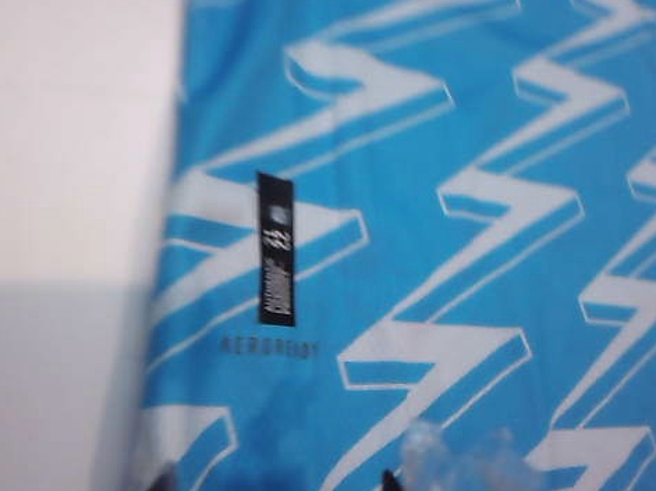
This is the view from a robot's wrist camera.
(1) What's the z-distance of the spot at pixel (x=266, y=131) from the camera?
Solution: 23.4 cm
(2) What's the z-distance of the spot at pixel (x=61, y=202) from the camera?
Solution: 19.9 cm
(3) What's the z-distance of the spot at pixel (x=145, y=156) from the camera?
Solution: 21.6 cm
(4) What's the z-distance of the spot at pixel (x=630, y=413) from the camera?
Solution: 29.8 cm
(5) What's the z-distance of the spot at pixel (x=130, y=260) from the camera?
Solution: 20.3 cm
